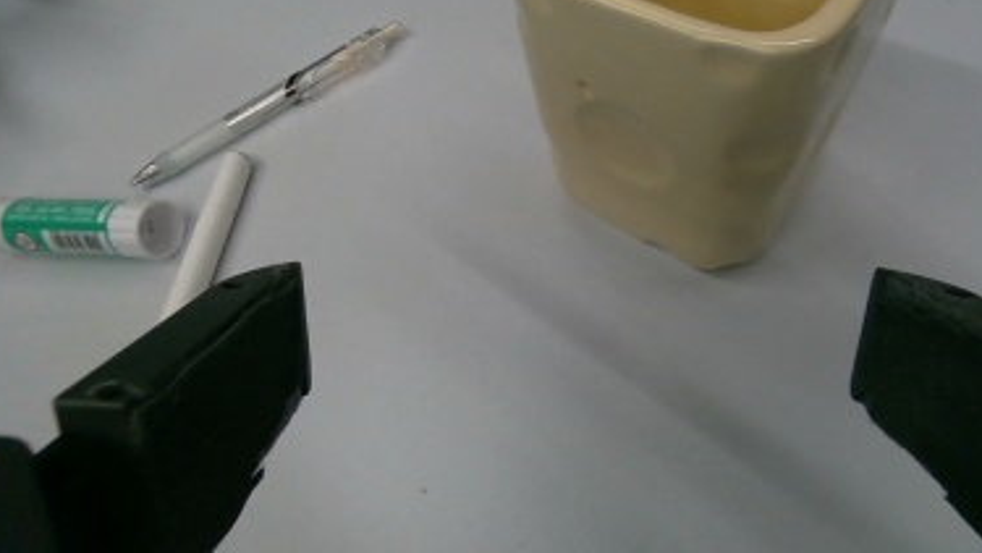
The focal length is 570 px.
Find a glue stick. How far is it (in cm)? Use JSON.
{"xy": [134, 229], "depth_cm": 23.2}
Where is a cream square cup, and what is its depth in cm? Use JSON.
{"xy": [703, 24], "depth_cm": 10.9}
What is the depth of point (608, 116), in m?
0.150
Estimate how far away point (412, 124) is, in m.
0.255
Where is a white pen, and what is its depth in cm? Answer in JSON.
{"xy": [352, 58], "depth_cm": 27.5}
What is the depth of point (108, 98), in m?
0.310
